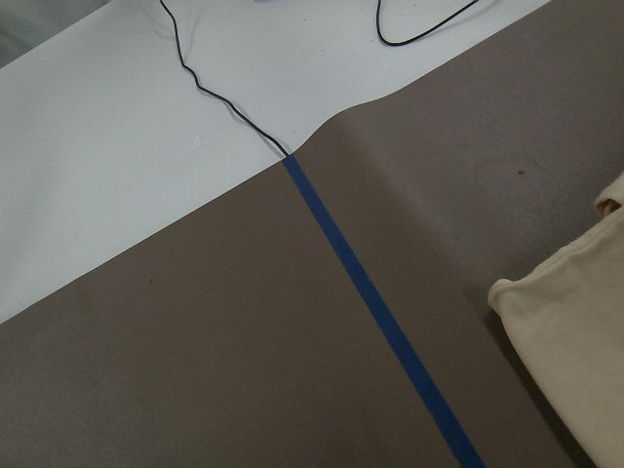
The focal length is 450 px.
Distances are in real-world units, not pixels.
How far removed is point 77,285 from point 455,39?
45.9 cm

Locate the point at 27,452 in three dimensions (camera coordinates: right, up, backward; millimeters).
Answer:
(-186, -142, -295)

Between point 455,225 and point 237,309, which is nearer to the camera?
point 455,225

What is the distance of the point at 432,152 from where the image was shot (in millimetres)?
312

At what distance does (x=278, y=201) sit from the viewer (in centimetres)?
33.3

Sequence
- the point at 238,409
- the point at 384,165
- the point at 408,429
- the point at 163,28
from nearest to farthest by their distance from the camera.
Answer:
1. the point at 408,429
2. the point at 238,409
3. the point at 384,165
4. the point at 163,28

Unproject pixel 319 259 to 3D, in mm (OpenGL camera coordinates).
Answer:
(4, -15, -297)

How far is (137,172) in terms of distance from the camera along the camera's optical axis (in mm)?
567

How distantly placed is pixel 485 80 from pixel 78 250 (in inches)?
18.32

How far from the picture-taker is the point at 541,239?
0.847 feet

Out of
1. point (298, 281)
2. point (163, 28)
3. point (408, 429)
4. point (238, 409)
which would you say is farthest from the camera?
point (163, 28)

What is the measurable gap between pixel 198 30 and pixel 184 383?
0.58 m

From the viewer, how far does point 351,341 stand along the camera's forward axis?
263 mm

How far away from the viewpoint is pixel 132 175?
568 millimetres

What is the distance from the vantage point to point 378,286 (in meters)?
0.27

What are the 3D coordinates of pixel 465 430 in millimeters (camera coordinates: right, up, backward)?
(75, -95, -222)

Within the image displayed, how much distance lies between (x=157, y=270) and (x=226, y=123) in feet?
0.91

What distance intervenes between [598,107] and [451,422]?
21.8 centimetres

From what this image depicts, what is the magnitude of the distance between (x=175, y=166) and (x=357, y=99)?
0.23 meters

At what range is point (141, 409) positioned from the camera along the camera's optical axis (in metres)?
0.28

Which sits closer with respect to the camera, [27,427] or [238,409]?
[238,409]

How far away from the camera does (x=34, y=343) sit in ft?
1.12

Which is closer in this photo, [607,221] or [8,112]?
[607,221]
